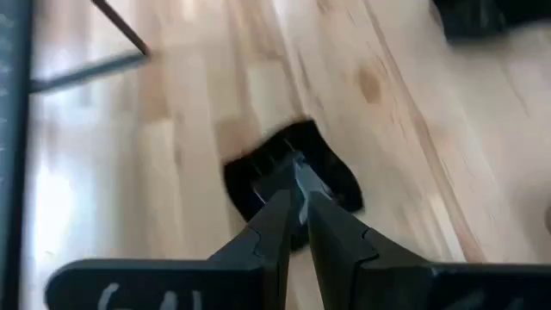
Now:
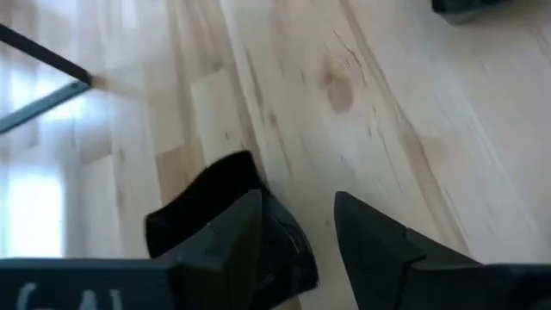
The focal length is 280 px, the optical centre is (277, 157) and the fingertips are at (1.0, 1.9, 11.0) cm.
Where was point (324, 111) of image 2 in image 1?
[358, 99]
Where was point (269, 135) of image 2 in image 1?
[314, 113]
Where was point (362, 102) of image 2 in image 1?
[386, 95]
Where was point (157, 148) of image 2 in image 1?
[215, 115]
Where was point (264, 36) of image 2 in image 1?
[312, 39]
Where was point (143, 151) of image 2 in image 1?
[201, 117]
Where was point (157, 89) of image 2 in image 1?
[214, 68]
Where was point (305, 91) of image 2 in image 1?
[344, 84]
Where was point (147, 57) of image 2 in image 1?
[205, 41]
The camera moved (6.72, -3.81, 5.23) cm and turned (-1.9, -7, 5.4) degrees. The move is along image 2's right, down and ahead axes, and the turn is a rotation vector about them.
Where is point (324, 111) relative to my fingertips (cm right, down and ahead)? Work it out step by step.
In image 1: (358, 99)
Lens distortion: small
With the camera's turn undone = (358, 99) rotated by (1.9, 7, -5.4) degrees = (391, 77)
Parallax in x = 391 - 324 = 67 px
Pixels from centre = 391 - 277 = 114 px
Depth = (focal length * move right - pixels from centre * move ahead) / parallax = (280 * 6.72 - 114 * 5.23) / 67 = (1881.6 - 596.22) / 67 = 1285.38 / 67 = 19.2 cm
Right of the camera = (x - centre x) * depth / focal length = (324 - 277) * 19.2 / 280 = 3.2 cm
Down from the camera = (y - centre y) * depth / focal length = (111 - 157) * 19.2 / 280 = -3.2 cm
From the fingertips = (right, down, depth) - fingertips = (3.2, -3.2, 19.2) - (1.0, 1.9, 11.0) = (2.2, -5.1, 8.2) cm
Is that point where the fingertips would close? no
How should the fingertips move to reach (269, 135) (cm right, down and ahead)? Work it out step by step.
In image 1: (314, 113)
Lens distortion: small
With the camera's turn undone = (314, 113) rotated by (1.9, 7, -5.4) degrees = (345, 97)
Parallax in x = 345 - 269 = 76 px
Pixels from centre = 345 - 277 = 68 px
Depth = (focal length * move right - pixels from centre * move ahead) / parallax = (280 * 6.72 - 68 * 5.23) / 76 = (1881.6 - 355.64) / 76 = 1525.96 / 76 = 20.1 cm
Right of the camera = (x - centre x) * depth / focal length = (269 - 277) * 20.1 / 280 = -0.6 cm
Down from the camera = (y - centre y) * depth / focal length = (135 - 157) * 20.1 / 280 = -1.6 cm
From the fingertips = (right, down, depth) - fingertips = (-0.6, -1.6, 20.1) - (1.0, 1.9, 11.0) = (-1.6, -3.5, 9.1) cm
Is that point where the fingertips would close? no
